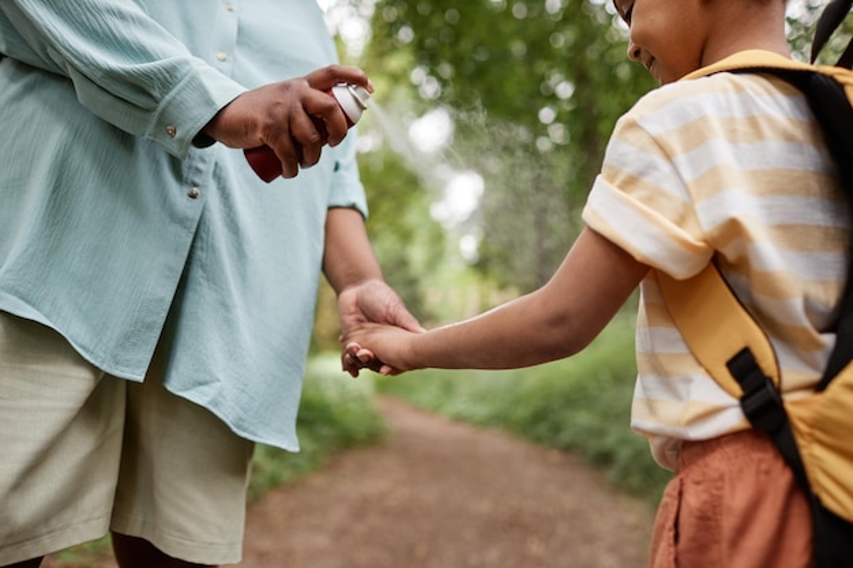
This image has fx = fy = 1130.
[request] From the camera's point of view, which is nearer: the insect repellent bottle seen at (x=346, y=104) or the shirt sleeve seen at (x=647, y=199)? Use a full sentence.
[reply] Of the insect repellent bottle seen at (x=346, y=104) and the shirt sleeve seen at (x=647, y=199), the shallower in depth is the shirt sleeve.
[request] How long is the shirt sleeve seen at (x=647, y=199), measured along its longest visible side? Use a full sentence.
[reply] Tip to tip, the shirt sleeve seen at (x=647, y=199) measures about 14.2 centimeters.
[request] how long is the thing, the backpack buckle seen at (x=756, y=392)
Use a full sentence.
[reply] In the real world, the longest dimension of the backpack buckle seen at (x=756, y=392) is about 7.2 centimeters.
[request] So how far is the insect repellent bottle seen at (x=346, y=104) from the shirt sleeve seen at (x=647, y=199)? Use a full sentence.
[reply] The vector from the insect repellent bottle seen at (x=346, y=104) to the shirt sleeve seen at (x=647, y=199) has a length of 34.0 centimeters.
